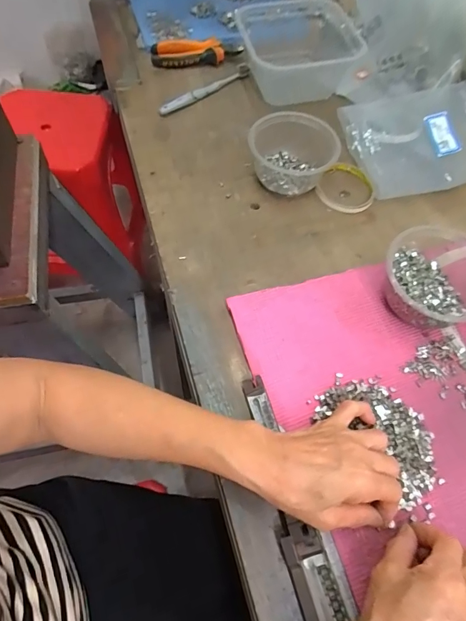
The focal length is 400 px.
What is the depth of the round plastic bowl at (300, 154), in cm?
53.7
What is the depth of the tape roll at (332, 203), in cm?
55.7
